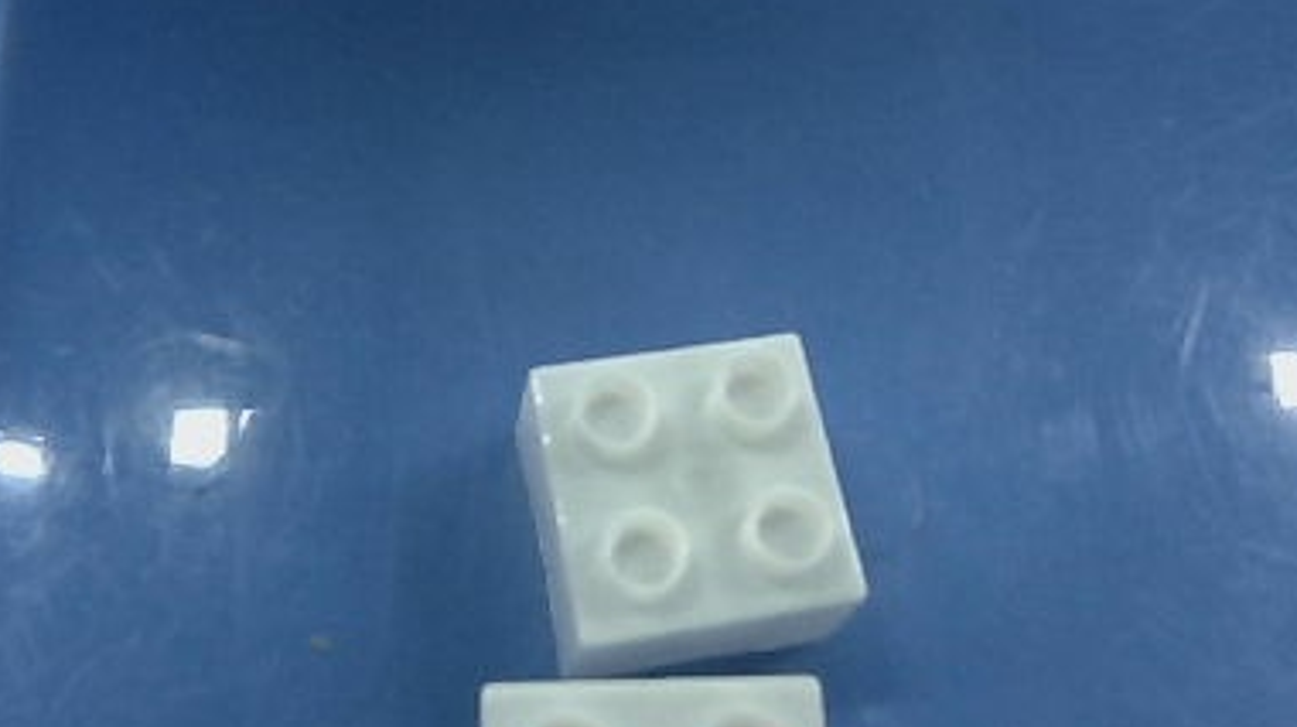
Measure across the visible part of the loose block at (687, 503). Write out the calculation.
Real size: about 3.3 cm
Edges: (539, 526), (839, 480)
Apparent size = sqrt((839 - 539)^2 + (526 - 480)^2) = 304 px
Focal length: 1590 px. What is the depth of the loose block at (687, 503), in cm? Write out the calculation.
Distance = focal length * real size / apparent size = 1590 * 3.3 / 304 = 17.3 cm
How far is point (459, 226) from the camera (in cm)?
20.7
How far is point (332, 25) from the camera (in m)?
0.218
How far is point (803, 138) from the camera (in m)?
0.217
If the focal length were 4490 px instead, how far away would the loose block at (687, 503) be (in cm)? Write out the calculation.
Distance = focal length * real size / apparent size = 4490 * 3.3 / 304 = 48.7 cm
